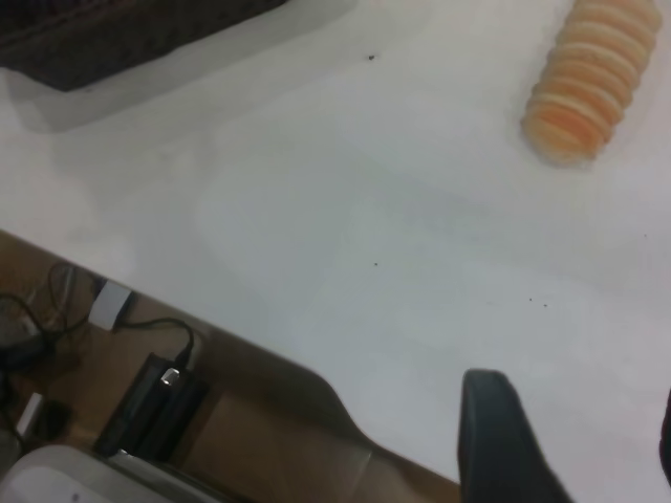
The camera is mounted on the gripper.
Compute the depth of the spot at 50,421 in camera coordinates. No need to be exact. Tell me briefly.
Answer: Approximately 134 cm.
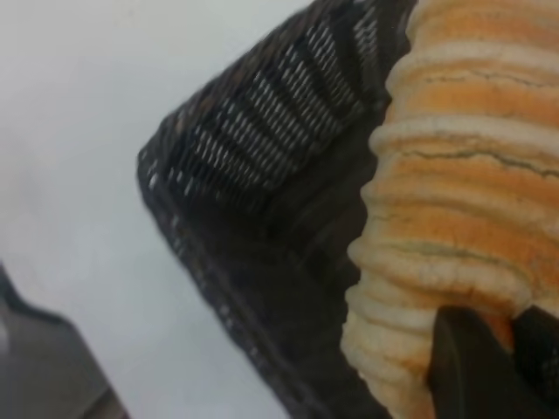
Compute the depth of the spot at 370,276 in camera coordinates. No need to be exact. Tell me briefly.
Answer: Approximately 14 cm.
